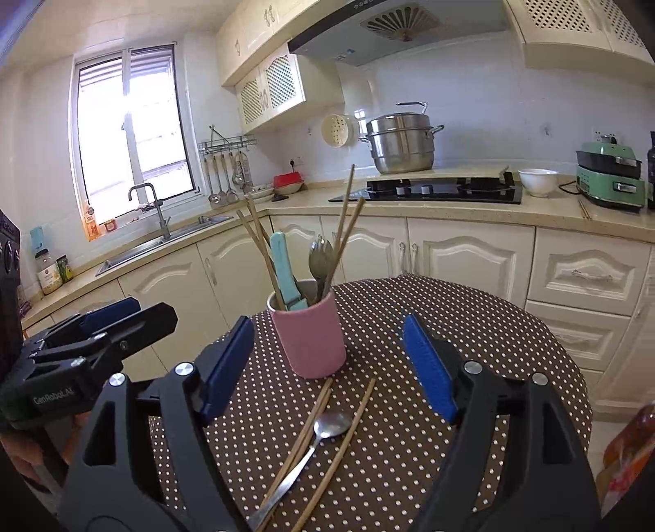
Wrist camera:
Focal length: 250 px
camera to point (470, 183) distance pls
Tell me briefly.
Maybe 81 centimetres.
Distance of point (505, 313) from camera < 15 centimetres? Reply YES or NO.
NO.
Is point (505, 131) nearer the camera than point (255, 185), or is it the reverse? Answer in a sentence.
The closer one is point (505, 131).
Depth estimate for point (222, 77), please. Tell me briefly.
Depth: 143 centimetres.
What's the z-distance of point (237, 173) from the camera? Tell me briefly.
172 centimetres from the camera.
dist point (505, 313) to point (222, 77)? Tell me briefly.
Around 209 centimetres.
